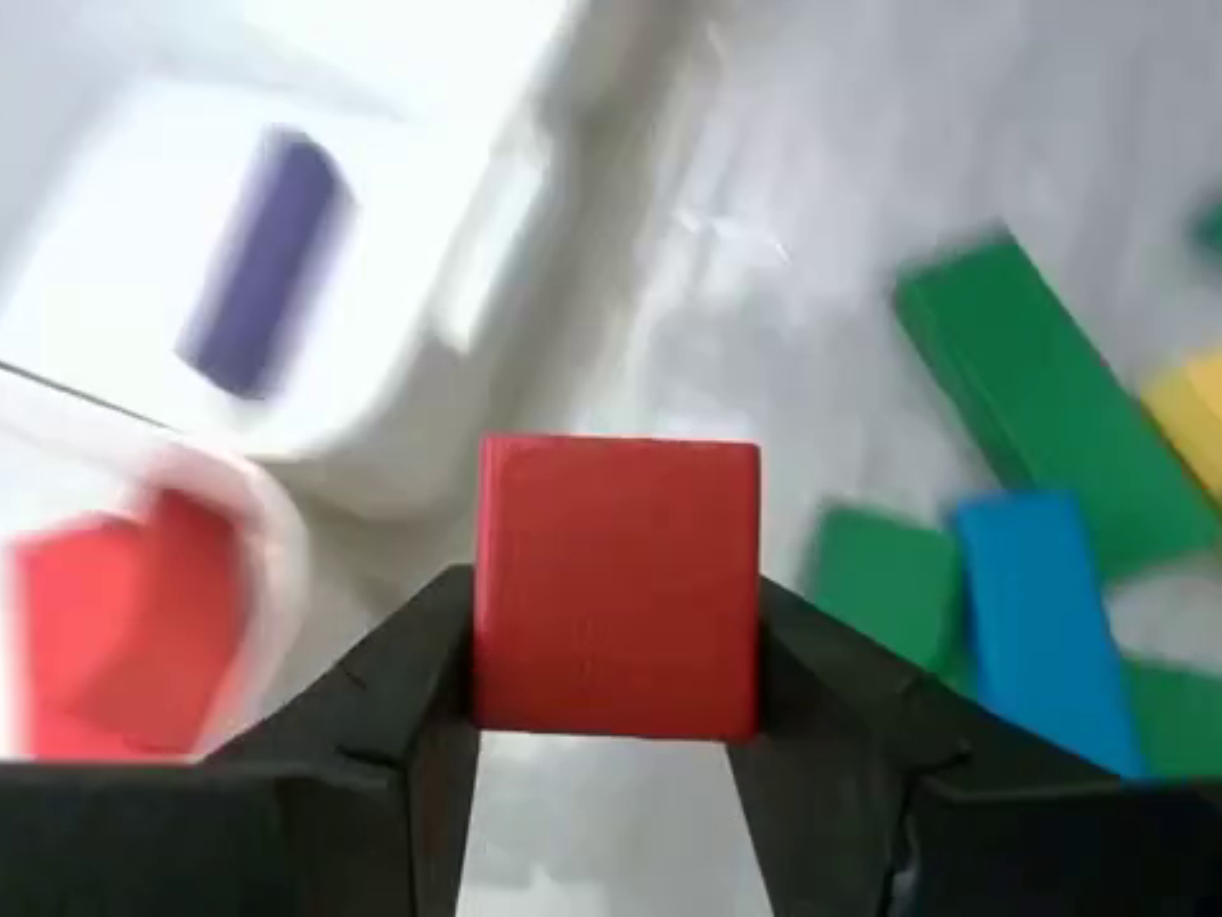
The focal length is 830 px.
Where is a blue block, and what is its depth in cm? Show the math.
Position in the image: (1052, 686)
Opposite edges: (975, 656), (1109, 627)
Apparent size = sqrt((1109 - 975)^2 + (656 - 627)^2) = 137 px
True size ≈ 2.7 cm
Depth = focal length * true size / apparent size = 830 * 2.7 / 137 = 16.4 cm
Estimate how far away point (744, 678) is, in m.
0.084
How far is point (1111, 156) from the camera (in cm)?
22.6
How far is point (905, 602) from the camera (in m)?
0.173
